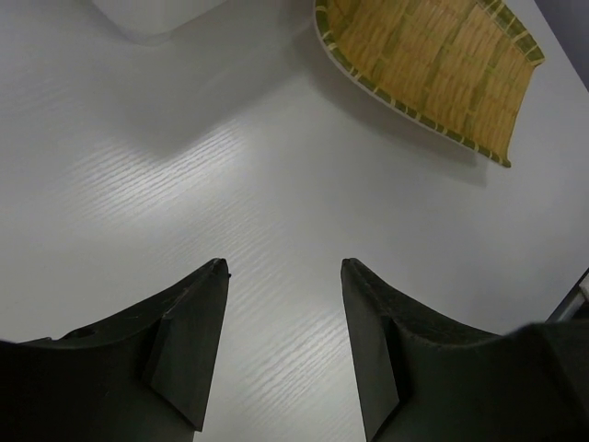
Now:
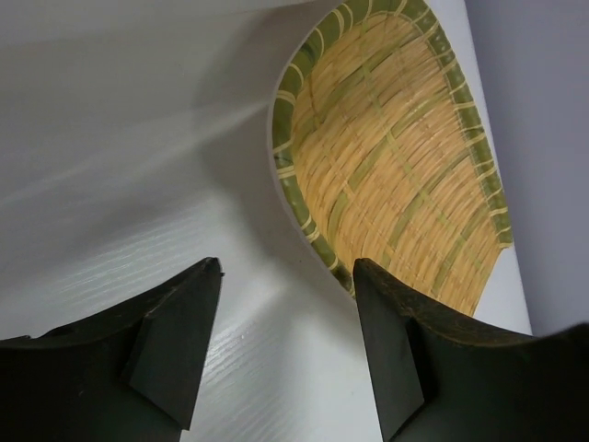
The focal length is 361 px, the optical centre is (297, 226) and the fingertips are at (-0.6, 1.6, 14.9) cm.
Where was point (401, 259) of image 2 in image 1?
[438, 92]
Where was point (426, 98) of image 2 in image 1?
out of view
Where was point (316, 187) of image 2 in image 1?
[357, 59]
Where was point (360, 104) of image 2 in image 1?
[376, 1]
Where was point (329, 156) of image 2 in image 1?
[362, 40]
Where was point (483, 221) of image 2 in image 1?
[507, 48]
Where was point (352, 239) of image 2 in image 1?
[393, 85]
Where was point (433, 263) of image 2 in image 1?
[467, 90]
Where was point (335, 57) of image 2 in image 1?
out of view
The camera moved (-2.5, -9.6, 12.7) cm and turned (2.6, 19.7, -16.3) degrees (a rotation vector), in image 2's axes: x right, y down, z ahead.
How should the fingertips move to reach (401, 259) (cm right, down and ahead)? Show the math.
Match in image 1: (438, 92)
Lens distortion: small
Corrected for the turn = (438, 92) rotated by (-2.6, -19.7, 16.3) degrees = (334, 144)
Disparity in y = 144 − 259 = -115 px
Pixels from centre = 144 − 226 = -82 px
Depth = (focal length × move down − pixels from centre × move ahead) / disparity = (361 × (-9.6) − (-82) × 12.7) / (-115) = (-3465.6 − (-1041.4)) / (-115) = -2424.2 / (-115) = 21.1 cm
Right of the camera = (x − centre x) × depth / focal length = (401 − 297) × 21.1 / 361 = 6.1 cm
Down from the camera = (y − centre y) × depth / focal length = (259 − 226) × 21.1 / 361 = 1.9 cm
Offset = (right, down, depth) − fingertips = (6.1, 1.9, 21.1) − (-0.6, 1.6, 14.9) = (6.7, 0.3, 6.2) cm
Would closing now pinch that exact spot? no
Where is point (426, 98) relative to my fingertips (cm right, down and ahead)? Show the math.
Match in image 1: out of view, so can't triangulate
Depth ≈ 21.4 cm
Right of the camera = (x − centre x) × depth / focal length = (426 − 297) × 21.4 / 361 = 7.6 cm
Down from the camera = (y − centre y) × depth / focal length = (98 − 226) × 21.4 / 361 = -7.6 cm
Offset = (right, down, depth) − fingertips = (7.6, -7.6, 21.4) − (-0.6, 1.6, 14.9) = (8.2, -9.2, 6.5) cm
Would closing now pinch that exact spot? no
